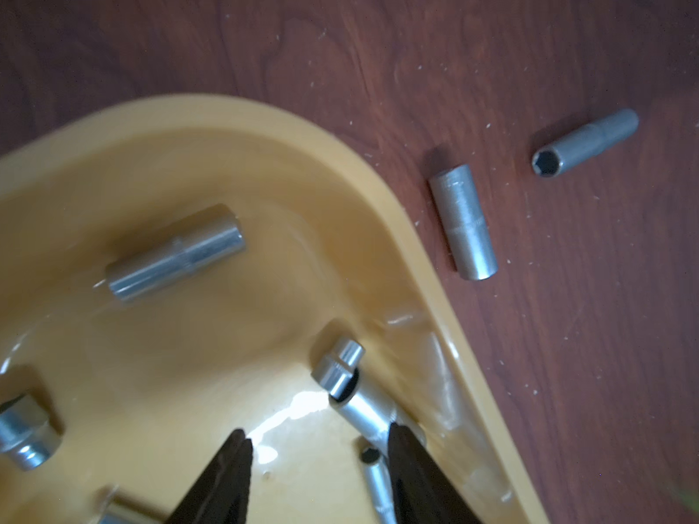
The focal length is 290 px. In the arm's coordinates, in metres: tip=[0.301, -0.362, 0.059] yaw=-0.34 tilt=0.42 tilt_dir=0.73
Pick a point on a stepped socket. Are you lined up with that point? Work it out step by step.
Stepped socket: at (341, 364)
Spot straight below the gripper: (304, 375)
Gap right in the picture ≈ 0.014 m
Gap up in the picture ≈ 0.008 m
Picture right, in the arm's axes = (cos(yaw), sin(yaw)) = (cos(-0.34), sin(-0.34)) = (0.943, -0.333)
Picture up, in the arm's axes = (-sin(yaw), cos(yaw)) = (0.333, 0.943)
Move = gap right × picture right + gap up × picture up = 0.014 × (0.943, -0.333) + 0.008 × (0.333, 0.943) = (0.016, 0.003) m
Target = tip + move = (0.301, -0.362) + (0.016, 0.003) = (0.317, -0.359) m
Length of the move = √(0.016² + 0.003²) = 0.016 m
Lined up (within 0.02 m)? 0.016 < 0.02, so yes
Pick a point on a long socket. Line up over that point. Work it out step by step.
Long socket: at (364, 407)
Spot straight below the gripper: (304, 375)
Gap right in the picture ≈ 0.024 m
Gap up in the picture ≈ -0.010 m
Picture right, in the arm's axes = (cos(yaw), sin(yaw)) = (cos(-0.34), sin(-0.34)) = (0.943, -0.333)
Picture up, in the arm's axes = (-sin(yaw), cos(yaw)) = (0.333, 0.943)
Move = gap right × picture right + gap up × picture up = 0.024 × (0.943, -0.333) + (-0.010) × (0.333, 0.943) = (0.019, -0.017) m
Target = tip + move = (0.301, -0.362) + (0.019, -0.017) = (0.320, -0.379) m
Length of the move = √(0.019² + (-0.017)²) = 0.025 m
Lined up before moving (within 0.02 m)? 0.025 ≥ 0.02, so no
